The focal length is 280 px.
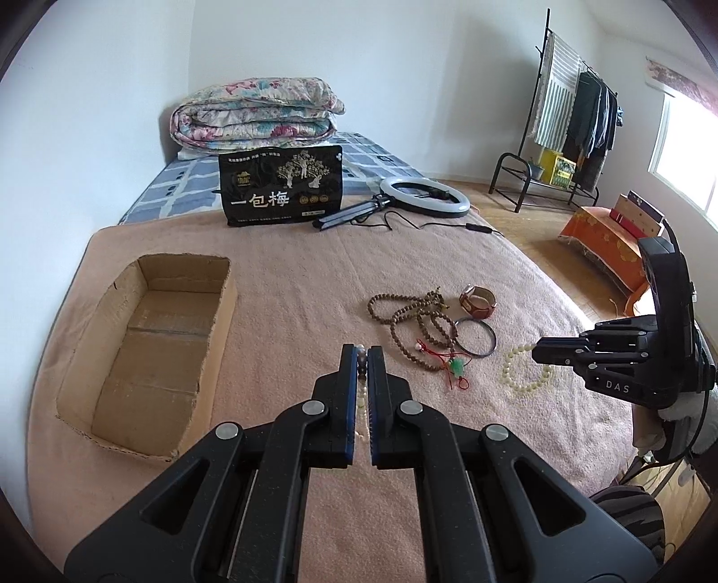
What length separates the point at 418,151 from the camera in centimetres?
180.5

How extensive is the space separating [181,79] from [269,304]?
1.41 m

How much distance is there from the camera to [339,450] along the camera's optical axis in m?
0.07

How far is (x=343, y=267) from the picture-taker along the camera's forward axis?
44.9 cm

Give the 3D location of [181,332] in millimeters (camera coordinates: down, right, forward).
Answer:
(63, -224, 294)

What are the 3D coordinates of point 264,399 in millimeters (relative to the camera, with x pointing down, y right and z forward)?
(122, -100, 259)

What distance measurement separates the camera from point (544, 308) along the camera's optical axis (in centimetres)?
43.2

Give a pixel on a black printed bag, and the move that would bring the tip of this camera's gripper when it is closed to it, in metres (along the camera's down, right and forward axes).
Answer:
[283,189], offset (-0.214, -0.146, 0.364)

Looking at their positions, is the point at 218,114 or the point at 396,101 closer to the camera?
the point at 218,114

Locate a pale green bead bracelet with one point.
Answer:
(516, 381)

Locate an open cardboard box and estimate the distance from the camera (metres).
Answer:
(148, 350), 0.263 metres

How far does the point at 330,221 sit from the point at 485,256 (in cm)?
32.6

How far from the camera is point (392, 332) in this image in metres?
0.34

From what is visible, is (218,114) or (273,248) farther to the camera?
(218,114)

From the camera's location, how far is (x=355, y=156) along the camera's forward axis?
1082mm

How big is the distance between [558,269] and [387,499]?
1.49 metres

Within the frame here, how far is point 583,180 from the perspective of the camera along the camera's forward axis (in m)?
1.82

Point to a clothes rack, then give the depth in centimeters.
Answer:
[570, 121], 146.3 centimeters

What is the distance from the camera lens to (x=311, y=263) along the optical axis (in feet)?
1.46

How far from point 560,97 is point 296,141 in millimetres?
1951

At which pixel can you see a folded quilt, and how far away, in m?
[256, 112], 0.926 m

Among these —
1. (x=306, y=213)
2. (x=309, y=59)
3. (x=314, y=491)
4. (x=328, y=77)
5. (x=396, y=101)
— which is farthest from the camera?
(x=396, y=101)
